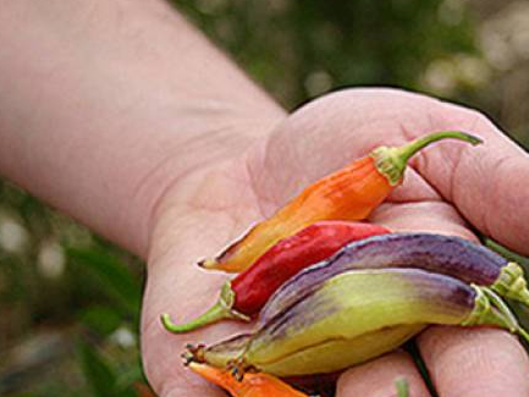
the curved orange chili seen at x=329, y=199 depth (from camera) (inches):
16.5
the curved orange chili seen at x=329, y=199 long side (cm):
7.3
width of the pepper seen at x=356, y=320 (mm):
20
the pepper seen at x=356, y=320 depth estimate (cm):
37.5
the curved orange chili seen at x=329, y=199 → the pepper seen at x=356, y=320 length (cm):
5.3
